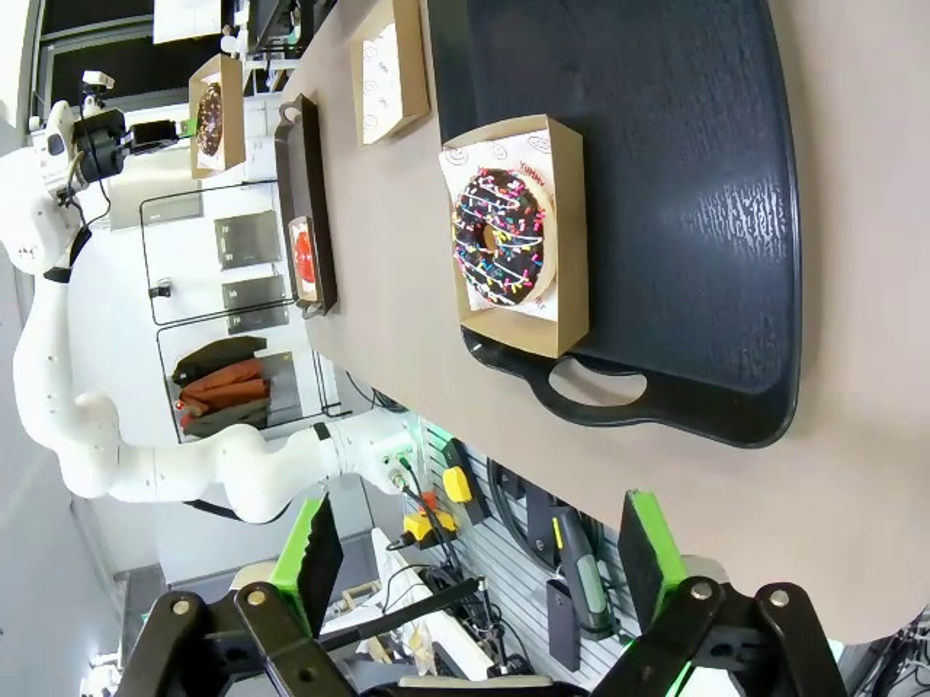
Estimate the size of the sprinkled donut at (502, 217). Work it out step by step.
True span ≈ 9.1 cm
Edges: (503, 170), (503, 305)
Span in the image = 305 − 170 = 135 px
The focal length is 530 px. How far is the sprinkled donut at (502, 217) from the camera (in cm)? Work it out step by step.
Distance from the camera = focal length × true span ÷ span in the image = 530 × 9.1 ÷ 135 = 35.7 cm
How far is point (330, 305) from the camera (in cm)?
86.6
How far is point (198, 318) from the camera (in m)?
3.757
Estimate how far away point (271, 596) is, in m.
0.089
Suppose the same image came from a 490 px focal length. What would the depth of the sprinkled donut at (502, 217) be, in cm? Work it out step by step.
Distance from the camera = focal length × true span ÷ span in the image = 490 × 9.1 ÷ 135 = 33.0 cm
